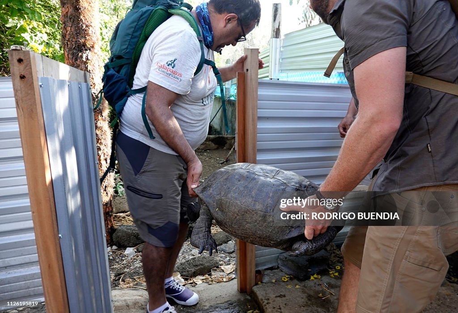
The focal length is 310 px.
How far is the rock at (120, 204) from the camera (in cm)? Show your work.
Edge pixels: (121, 195), (121, 213)
True span ≈ 27.9 cm
Span in pixels = 213 - 195 = 18 px
Distance from the camera = focal length · true span / span in pixels = 310 · 27.9 / 18 = 480.5 cm
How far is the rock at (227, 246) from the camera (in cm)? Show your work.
Edge pixels: (218, 250), (235, 242)
True span ≈ 22.6 cm
Span in pixels = √((235 - 218)² + (250 - 242)²) = 19 px
Distance from the camera = focal length · true span / span in pixels = 310 · 22.6 / 19 = 368.7 cm
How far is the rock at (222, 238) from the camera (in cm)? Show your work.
Edge pixels: (216, 243), (231, 236)
True span ≈ 20.8 cm
Span in pixels = √((231 - 216)² + (243 - 236)²) = 17 px
Distance from the camera = focal length · true span / span in pixels = 310 · 20.8 / 17 = 379.3 cm
